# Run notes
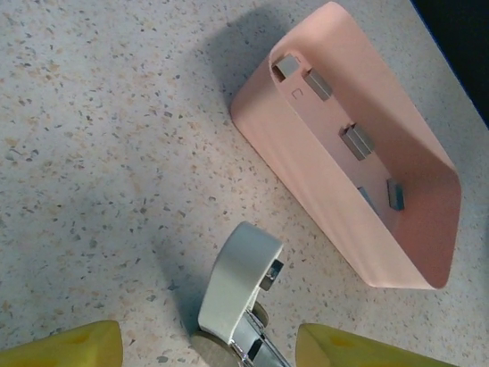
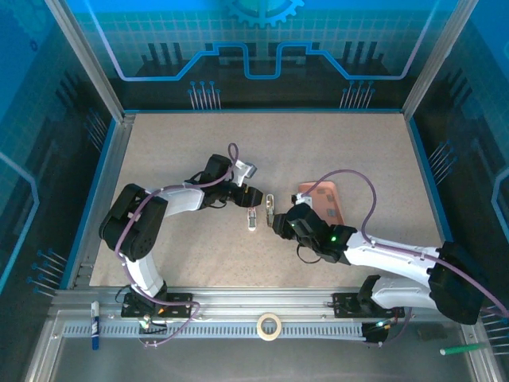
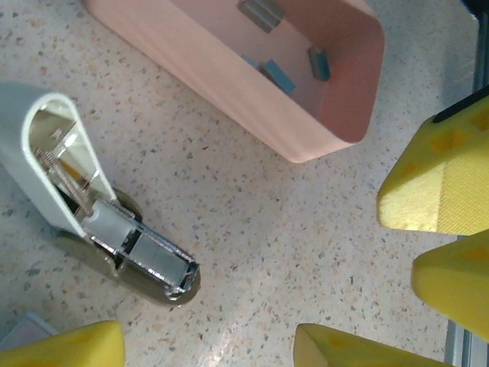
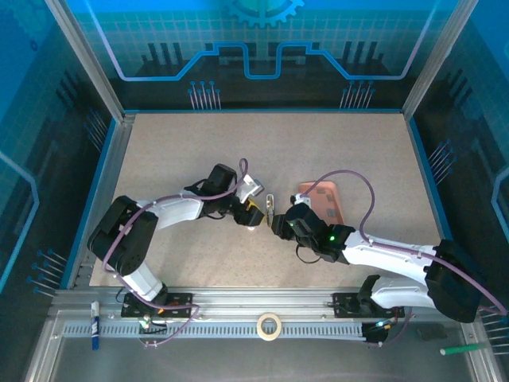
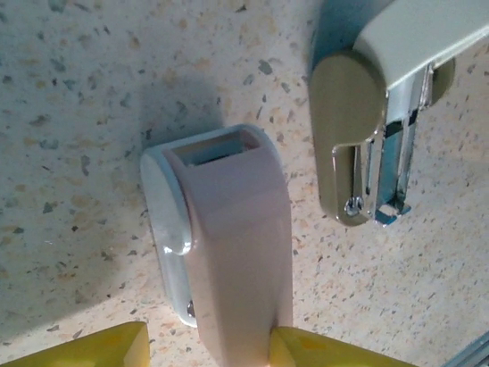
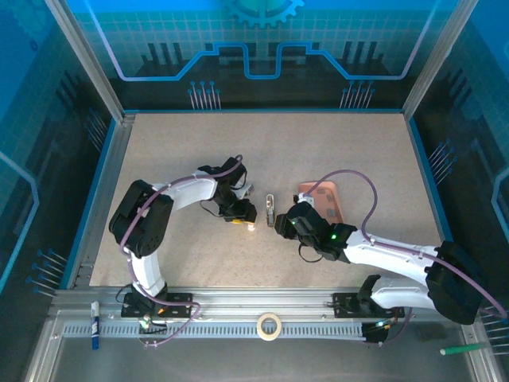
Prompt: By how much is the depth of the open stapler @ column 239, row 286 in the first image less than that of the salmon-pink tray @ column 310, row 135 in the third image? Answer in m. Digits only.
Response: 0.085

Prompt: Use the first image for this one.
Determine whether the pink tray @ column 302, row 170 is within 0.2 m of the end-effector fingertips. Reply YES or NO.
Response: YES.

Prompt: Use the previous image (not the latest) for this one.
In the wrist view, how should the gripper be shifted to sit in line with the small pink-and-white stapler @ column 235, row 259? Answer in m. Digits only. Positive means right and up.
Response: (+0.005, +0.032)

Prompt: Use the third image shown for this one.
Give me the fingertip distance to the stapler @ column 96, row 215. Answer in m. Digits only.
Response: 0.070

